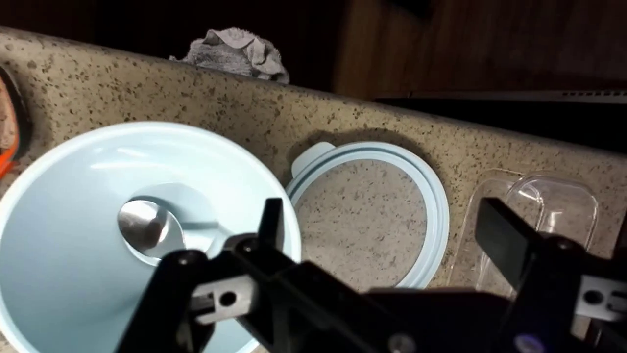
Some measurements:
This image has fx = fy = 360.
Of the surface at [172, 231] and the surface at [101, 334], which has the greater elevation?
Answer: the surface at [101, 334]
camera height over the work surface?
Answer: 311 millimetres
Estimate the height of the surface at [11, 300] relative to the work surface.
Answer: 73 millimetres
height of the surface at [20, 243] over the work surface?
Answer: 65 millimetres
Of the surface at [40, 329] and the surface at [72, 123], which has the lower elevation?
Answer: the surface at [72, 123]
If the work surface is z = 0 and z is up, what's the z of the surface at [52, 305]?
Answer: 52 millimetres
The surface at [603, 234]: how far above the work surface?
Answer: 0 millimetres
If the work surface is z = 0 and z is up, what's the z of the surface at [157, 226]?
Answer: 17 millimetres
